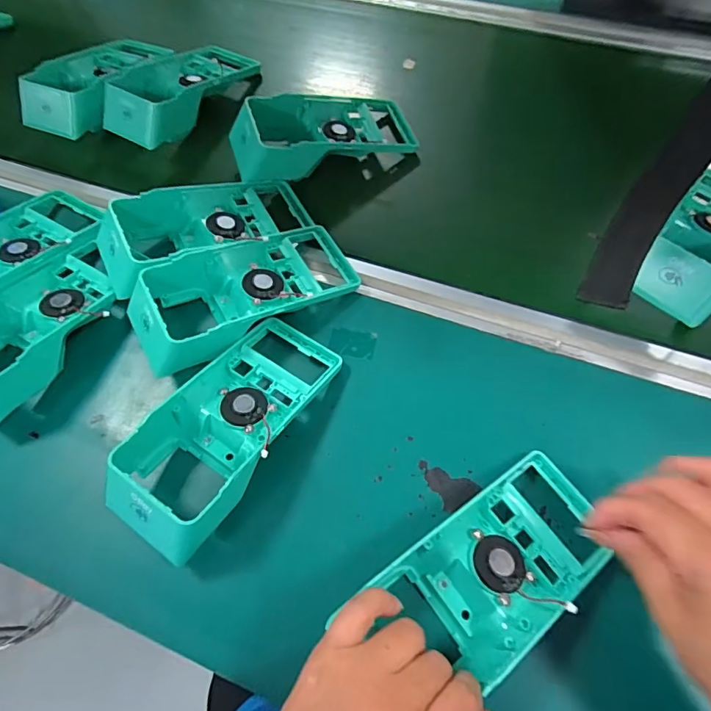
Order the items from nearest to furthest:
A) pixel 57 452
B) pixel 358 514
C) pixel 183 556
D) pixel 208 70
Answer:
pixel 183 556
pixel 358 514
pixel 57 452
pixel 208 70

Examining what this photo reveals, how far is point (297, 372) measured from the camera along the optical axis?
40.6 centimetres

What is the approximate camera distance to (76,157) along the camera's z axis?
53.1 centimetres

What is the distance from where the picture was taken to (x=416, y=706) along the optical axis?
22.1 centimetres

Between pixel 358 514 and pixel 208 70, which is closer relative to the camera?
pixel 358 514

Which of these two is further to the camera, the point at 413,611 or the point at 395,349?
the point at 395,349

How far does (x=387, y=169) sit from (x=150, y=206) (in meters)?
0.242

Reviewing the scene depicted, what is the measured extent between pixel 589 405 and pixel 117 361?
398mm

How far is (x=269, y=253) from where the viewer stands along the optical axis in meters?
0.427

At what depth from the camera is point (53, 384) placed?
1.320ft

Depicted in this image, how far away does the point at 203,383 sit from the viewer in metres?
0.365

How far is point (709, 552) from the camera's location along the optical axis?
0.218 meters

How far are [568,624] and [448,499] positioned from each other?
104mm

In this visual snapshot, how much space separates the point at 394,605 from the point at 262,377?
19.3 centimetres

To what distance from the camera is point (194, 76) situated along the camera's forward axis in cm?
55.2

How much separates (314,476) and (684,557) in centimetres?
22.9

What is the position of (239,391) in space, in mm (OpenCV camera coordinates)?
(-91, 28, 370)

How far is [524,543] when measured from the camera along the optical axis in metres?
0.313

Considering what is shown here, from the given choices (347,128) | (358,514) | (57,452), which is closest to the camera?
(358,514)

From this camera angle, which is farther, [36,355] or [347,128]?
[347,128]

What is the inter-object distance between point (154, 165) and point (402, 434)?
400mm

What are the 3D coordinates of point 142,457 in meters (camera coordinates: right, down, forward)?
(-0.155, 0.074, 0.343)

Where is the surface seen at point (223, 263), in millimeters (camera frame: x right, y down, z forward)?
(-115, -80, 410)
